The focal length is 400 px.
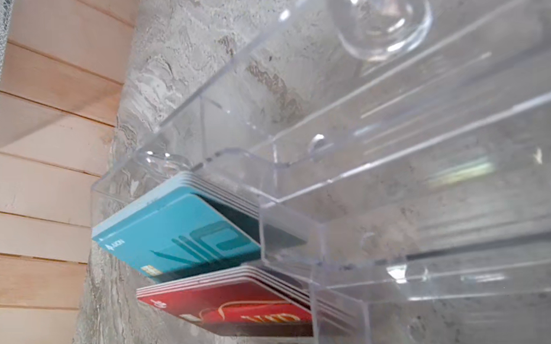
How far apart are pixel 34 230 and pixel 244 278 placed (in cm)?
46.8

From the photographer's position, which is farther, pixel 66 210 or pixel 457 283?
pixel 66 210

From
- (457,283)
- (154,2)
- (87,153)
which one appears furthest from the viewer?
(87,153)

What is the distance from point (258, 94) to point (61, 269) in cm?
40.9

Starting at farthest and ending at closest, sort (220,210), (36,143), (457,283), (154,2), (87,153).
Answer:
(87,153)
(36,143)
(154,2)
(457,283)
(220,210)

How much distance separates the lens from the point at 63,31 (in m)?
0.482

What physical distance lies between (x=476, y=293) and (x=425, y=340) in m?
0.025

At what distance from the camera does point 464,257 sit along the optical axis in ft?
0.495

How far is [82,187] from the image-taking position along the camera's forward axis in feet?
1.684

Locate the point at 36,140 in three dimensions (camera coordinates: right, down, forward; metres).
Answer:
(-0.301, -0.036, 0.473)

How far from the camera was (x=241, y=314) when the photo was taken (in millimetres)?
156

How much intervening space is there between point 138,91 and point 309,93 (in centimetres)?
26.1

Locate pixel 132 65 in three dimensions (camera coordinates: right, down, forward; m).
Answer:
(-0.168, -0.113, 0.459)

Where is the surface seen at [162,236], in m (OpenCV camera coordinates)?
(-0.045, 0.024, 0.148)

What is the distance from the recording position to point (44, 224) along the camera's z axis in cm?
48.6

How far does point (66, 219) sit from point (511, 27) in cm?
51.2

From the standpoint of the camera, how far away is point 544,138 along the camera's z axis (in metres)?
0.145

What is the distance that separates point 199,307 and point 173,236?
0.036 metres

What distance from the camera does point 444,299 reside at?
153 mm

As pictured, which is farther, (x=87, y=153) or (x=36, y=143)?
(x=87, y=153)

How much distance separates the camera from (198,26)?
0.350 m

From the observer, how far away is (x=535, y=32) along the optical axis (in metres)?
0.155
